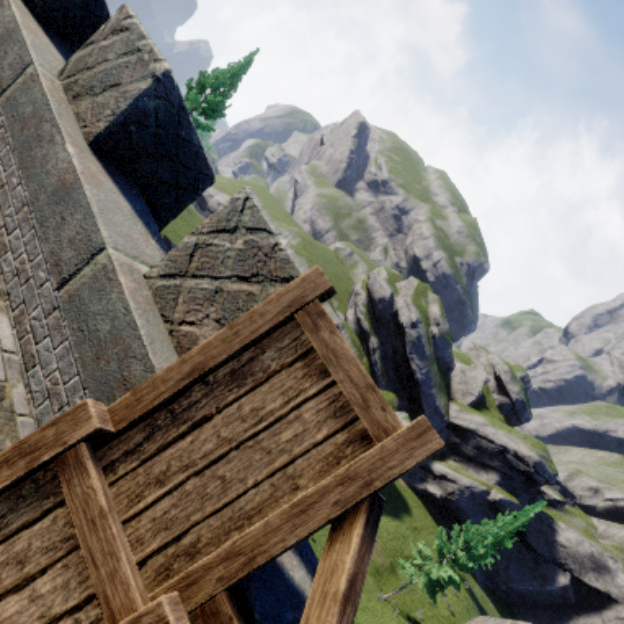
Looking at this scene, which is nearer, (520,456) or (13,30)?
(13,30)

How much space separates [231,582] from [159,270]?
2228 millimetres

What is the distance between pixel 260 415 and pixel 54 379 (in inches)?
69.0

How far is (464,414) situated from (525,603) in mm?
21335

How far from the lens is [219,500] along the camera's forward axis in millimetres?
2584

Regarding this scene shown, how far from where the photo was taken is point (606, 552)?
56.0 meters

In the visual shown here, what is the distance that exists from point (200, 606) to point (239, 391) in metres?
0.99

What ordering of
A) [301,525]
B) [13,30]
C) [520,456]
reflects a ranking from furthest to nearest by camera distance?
[520,456] > [13,30] > [301,525]

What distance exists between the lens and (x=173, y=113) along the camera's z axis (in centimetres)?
484

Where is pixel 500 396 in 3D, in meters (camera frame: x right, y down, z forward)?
(22.36, 9.89, 64.77)

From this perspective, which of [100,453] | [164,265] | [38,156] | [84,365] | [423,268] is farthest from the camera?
[423,268]

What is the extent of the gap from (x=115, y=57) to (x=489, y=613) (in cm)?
5889

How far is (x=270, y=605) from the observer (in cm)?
267

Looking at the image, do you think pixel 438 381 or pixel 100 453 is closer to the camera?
pixel 100 453

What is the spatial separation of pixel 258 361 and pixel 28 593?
1433mm

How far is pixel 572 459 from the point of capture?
82.8m

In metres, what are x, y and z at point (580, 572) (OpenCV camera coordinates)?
(27.36, 26.60, 56.90)

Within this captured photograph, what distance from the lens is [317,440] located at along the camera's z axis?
8.44 ft

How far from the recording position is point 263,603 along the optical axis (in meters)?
2.63

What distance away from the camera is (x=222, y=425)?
270cm

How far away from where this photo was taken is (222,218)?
3.70 meters

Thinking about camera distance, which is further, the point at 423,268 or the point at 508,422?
the point at 423,268

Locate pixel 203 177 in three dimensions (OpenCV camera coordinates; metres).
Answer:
(-1.21, -1.50, 5.63)
